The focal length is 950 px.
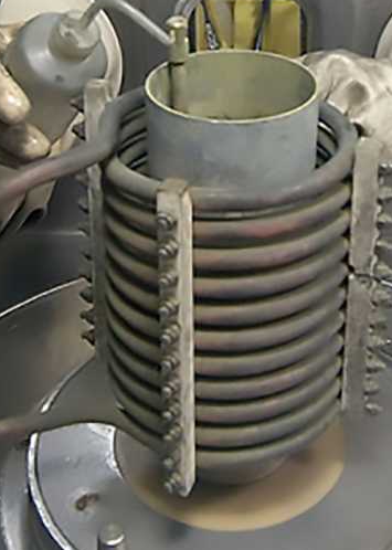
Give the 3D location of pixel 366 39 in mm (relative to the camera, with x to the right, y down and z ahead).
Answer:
(213, -295, 1155)

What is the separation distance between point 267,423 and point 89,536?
0.20 metres

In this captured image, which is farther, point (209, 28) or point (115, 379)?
point (209, 28)

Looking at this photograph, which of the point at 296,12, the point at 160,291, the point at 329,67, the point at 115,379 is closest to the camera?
the point at 160,291

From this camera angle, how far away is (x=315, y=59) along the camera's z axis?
0.96 metres

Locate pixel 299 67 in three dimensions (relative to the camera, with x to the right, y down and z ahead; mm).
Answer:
(76, -151, 679)

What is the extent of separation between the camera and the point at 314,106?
66cm

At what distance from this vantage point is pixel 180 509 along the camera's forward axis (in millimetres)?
849

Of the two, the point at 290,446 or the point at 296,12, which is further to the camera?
the point at 296,12

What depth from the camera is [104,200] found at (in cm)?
71

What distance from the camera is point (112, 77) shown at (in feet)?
3.80

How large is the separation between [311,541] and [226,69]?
1.30 feet

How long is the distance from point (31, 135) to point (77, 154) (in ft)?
0.69

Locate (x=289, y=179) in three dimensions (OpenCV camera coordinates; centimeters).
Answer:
(7, -7, 66)

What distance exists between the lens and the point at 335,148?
27.9 inches

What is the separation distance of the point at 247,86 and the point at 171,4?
468mm

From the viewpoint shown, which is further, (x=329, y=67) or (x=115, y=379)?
(x=329, y=67)

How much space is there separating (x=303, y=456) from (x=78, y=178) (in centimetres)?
34

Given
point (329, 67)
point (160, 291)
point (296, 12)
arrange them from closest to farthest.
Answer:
point (160, 291), point (329, 67), point (296, 12)

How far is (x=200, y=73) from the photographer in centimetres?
70

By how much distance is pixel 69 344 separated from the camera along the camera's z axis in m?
1.08

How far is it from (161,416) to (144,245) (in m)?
0.14

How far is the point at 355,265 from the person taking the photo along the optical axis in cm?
71
